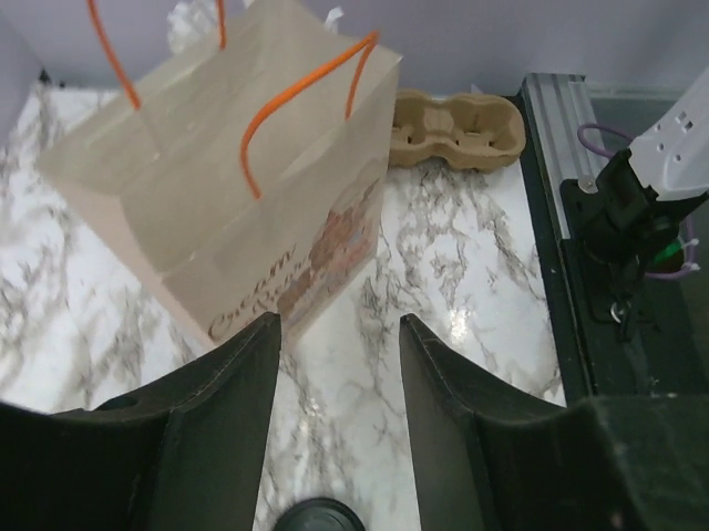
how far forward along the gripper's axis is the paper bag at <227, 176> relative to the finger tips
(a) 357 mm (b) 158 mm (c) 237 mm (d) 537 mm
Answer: (c) 237 mm
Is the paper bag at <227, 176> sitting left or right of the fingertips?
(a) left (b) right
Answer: (a) left
